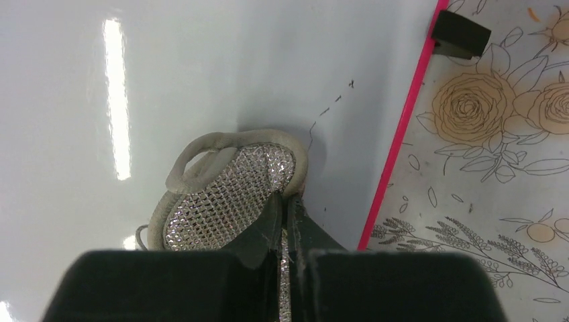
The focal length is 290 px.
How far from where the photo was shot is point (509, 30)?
5.97 inches

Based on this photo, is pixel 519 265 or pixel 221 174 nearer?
pixel 221 174

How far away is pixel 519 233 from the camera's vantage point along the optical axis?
0.161 m

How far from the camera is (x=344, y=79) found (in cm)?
15.8

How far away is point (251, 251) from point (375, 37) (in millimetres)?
131

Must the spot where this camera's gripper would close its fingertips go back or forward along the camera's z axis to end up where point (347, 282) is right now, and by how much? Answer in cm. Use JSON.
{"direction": "back", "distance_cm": 11.7}

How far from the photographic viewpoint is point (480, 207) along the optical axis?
0.169 metres

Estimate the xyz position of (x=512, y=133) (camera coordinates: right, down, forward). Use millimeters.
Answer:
(123, -17, 157)

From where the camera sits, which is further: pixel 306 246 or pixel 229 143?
pixel 229 143

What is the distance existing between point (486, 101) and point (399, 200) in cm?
7.7

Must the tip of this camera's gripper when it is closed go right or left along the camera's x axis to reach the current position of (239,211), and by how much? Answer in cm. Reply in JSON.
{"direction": "left", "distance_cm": 2.3}

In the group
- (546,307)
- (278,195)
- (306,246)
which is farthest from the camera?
(546,307)

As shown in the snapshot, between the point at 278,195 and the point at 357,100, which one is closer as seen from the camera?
the point at 278,195

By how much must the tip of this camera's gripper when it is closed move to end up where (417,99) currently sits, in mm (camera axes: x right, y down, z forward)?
(81, -58, 29)

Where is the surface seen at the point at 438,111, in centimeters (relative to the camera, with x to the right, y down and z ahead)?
(9.1, -3.2, 17.4)

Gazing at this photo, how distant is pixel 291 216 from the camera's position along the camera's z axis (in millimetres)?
112

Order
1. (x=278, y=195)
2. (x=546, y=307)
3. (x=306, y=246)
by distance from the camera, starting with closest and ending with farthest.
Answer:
(x=306, y=246) < (x=278, y=195) < (x=546, y=307)

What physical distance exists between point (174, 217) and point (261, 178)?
0.046m

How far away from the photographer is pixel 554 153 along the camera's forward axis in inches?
5.86

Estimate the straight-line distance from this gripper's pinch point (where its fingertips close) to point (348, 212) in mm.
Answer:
63

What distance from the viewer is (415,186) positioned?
187 mm

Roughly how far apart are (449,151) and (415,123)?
26 mm

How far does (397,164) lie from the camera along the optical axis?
19.1 cm

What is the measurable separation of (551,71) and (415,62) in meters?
0.065

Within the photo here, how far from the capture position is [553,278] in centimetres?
15.6

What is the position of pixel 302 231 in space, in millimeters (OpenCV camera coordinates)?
(5, 22, 95)

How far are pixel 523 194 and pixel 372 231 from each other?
90mm
